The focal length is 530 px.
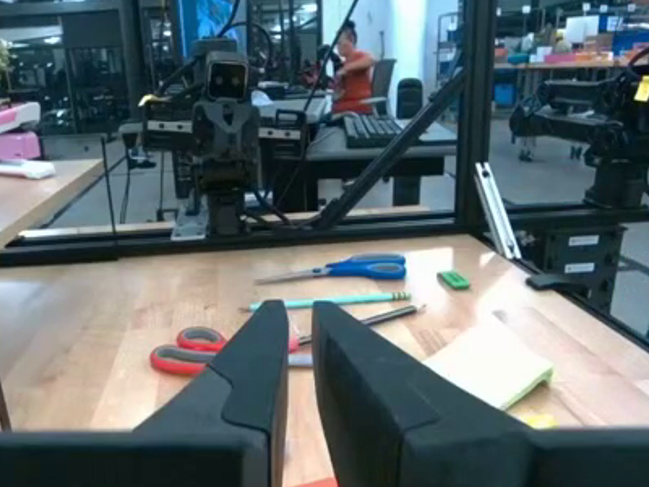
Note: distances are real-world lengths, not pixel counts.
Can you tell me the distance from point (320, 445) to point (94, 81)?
4299mm

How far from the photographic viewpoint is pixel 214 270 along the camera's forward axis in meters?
0.683

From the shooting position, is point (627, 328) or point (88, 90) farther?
point (88, 90)

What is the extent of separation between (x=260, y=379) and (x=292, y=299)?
52.9 cm

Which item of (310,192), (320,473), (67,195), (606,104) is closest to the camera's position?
(320,473)

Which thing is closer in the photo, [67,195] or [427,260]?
[67,195]

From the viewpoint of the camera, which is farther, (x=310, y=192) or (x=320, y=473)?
(x=310, y=192)

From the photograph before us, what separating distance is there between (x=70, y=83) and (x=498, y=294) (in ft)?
13.773

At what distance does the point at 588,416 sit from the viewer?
15.98 inches

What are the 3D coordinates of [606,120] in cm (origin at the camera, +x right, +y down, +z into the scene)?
(41.0, -18.1, 83.1)

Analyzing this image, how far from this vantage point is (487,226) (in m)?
0.798

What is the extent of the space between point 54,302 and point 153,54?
0.800 m

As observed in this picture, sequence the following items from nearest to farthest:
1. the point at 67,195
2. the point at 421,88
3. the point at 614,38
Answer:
1. the point at 67,195
2. the point at 421,88
3. the point at 614,38

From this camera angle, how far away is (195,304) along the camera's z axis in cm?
58.2

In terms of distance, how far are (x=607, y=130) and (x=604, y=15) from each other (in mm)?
5163

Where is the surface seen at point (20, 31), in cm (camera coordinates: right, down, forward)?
(-236.0, -165.1, 376.0)

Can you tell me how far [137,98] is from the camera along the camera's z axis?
1198mm

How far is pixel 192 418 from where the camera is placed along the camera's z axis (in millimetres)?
60

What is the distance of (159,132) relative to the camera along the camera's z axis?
0.558 m

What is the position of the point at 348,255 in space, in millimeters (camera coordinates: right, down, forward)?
(29, 17, 734)

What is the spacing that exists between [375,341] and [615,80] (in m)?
0.882

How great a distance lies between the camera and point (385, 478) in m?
0.066

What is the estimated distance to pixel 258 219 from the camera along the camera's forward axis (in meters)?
0.802
